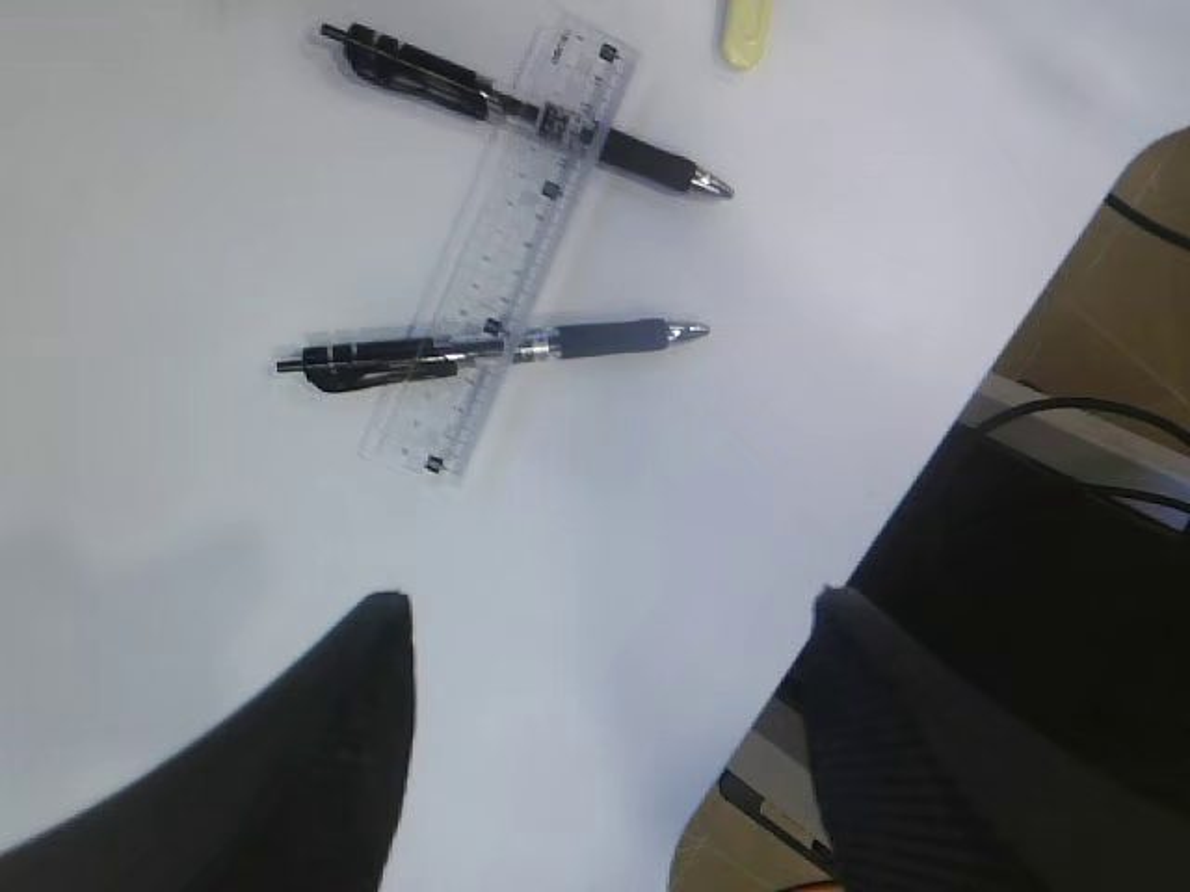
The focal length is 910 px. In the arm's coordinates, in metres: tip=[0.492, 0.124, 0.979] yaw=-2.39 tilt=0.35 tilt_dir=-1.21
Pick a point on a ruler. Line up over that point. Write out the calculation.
Ruler: pixel (428, 422)
Spot straight below the gripper: (524, 480)
Error right in the image ≈ -0.033 m
Error up in the image ≈ 0.021 m
Image right, in the arm's axes = (cos(yaw), sin(yaw)) = (cos(-2.39), sin(-2.39)) = (-0.731, -0.683)
Image up, in the arm's axes = (-sin(yaw), cos(yaw)) = (0.683, -0.731)
Move = error right × image right + error up × image up = -0.033 × (-0.731, -0.683) + 0.021 × (0.683, -0.731) = (0.038, 0.007) m
Goal = tip + move = (0.492, 0.124) + (0.038, 0.007) = (0.530, 0.131) m
Length of the move = √(0.038² + 0.007²) = 0.039 m
Lined up already (within 0.02 m)? 0.039 ≥ 0.02, so no
